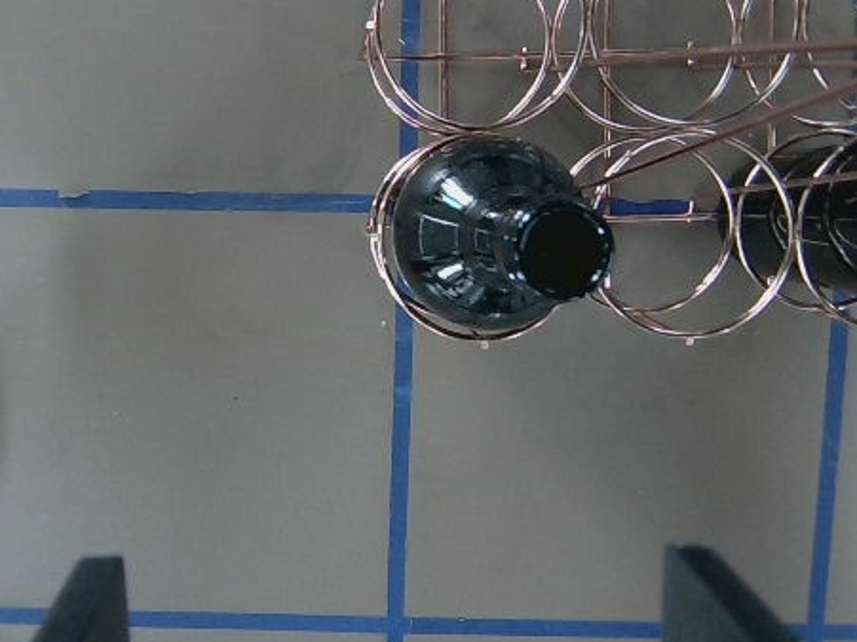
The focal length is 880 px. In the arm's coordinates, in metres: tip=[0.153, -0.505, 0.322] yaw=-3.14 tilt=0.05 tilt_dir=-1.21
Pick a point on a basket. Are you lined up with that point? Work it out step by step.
Basket: pixel (624, 37)
Spot straight below the gripper: (358, 324)
Offset right in the image ≈ 0.145 m
Offset up in the image ≈ 0.154 m
Image right, in the arm's axes = (cos(yaw), sin(yaw)) = (cos(-3.14), sin(-3.14)) = (-1.000, -0.002)
Image up, in the arm's axes = (-sin(yaw), cos(yaw)) = (0.002, -1.000)
Move = offset right × image right + offset up × image up = 0.145 × (-1.000, -0.002) + 0.154 × (0.002, -1.000) = (-0.145, -0.154) m
Goal = tip + move = (0.153, -0.505) + (-0.145, -0.154) = (0.008, -0.659) m
Distance to move = √((-0.145)² + (-0.154)²) = 0.212 m
Lined up (within 0.02 m)? 0.212 ≥ 0.02, so no
